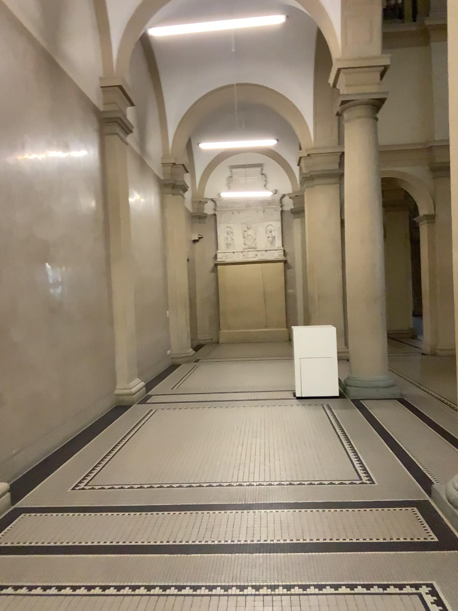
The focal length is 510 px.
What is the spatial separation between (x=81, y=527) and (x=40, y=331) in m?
2.12

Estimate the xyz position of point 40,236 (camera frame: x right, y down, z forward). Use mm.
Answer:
(-1840, -655, 4945)

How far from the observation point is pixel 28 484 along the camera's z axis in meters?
4.13

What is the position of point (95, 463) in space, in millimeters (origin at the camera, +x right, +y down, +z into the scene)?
(-1211, 1433, 4582)

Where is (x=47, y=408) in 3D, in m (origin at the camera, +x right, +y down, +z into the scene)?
(-1.75, 1.00, 4.89)

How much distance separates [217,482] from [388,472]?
1365mm

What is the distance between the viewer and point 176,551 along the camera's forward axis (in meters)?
2.99

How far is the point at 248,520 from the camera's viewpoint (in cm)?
335

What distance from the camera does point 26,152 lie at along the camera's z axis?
15.7 ft

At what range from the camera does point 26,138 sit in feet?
15.7

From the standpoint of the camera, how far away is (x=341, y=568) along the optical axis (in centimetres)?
273

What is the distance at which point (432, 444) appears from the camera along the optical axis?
4.62 meters

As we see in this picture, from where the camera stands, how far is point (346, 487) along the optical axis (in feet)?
12.5

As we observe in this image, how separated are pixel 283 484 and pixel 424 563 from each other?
134 centimetres

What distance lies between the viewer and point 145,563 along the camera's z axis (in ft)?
9.41
